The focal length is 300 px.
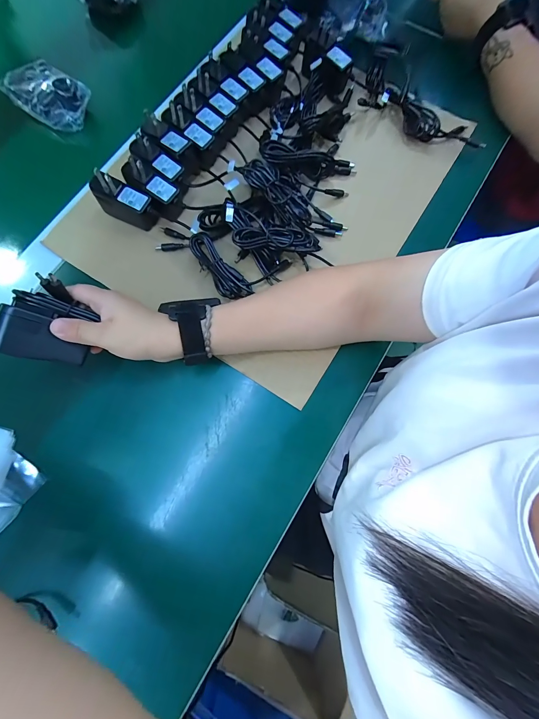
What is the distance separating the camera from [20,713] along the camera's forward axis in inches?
6.39

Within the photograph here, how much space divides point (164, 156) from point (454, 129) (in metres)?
0.40

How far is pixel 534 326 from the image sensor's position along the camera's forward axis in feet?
0.57

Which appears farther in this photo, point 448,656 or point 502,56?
point 502,56

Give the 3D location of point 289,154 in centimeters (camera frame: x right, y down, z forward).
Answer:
(2.6, -26.0, 39.0)

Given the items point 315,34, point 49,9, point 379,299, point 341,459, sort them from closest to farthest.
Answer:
1. point 379,299
2. point 341,459
3. point 315,34
4. point 49,9

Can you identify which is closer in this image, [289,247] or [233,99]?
[289,247]

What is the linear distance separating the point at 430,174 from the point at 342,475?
441 mm

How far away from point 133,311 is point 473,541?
0.30m

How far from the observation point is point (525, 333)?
0.18 metres

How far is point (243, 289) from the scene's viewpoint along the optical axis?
14.27 inches

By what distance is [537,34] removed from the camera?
41.9 cm

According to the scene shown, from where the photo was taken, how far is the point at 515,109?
432mm

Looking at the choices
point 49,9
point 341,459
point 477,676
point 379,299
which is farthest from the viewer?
point 49,9

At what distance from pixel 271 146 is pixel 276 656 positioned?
1.10m

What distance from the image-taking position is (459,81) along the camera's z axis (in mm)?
447

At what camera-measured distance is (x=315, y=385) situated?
1.137 feet

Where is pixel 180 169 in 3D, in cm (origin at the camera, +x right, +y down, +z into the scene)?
(-11.1, -23.4, 37.6)

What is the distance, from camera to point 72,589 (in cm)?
31.1

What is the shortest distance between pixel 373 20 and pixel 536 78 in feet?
0.82

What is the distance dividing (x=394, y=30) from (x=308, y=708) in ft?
4.33

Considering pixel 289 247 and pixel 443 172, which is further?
pixel 443 172

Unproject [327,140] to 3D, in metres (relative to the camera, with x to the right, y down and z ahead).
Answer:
(0.081, -0.306, 0.430)
